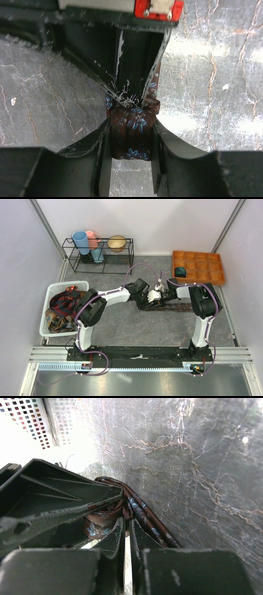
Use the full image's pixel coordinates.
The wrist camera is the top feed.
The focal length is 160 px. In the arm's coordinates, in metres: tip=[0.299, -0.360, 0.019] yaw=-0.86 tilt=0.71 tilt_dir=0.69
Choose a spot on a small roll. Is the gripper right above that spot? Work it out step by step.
Small roll: at (132, 135)
Where the gripper would land: (132, 119)
Error right in the picture ≈ 0.000 m
Error up in the picture ≈ -0.003 m
Picture right, in the arm's axes = (cos(yaw), sin(yaw)) = (cos(-0.86), sin(-0.86)) = (0.652, -0.758)
Picture up, in the arm's axes = (-sin(yaw), cos(yaw)) = (0.758, 0.652)
Move = error right × picture right + error up × picture up = 0.000 × (0.652, -0.758) + (-0.003) × (0.758, 0.652) = (-0.002, -0.002) m
New position = tip + move = (0.299, -0.360) + (-0.002, -0.002) = (0.297, -0.362) m
Length of the move = √((-0.002)² + (-0.002)²) = 0.003 m
Lined up (within 0.02 m)? 0.003 < 0.02, so yes
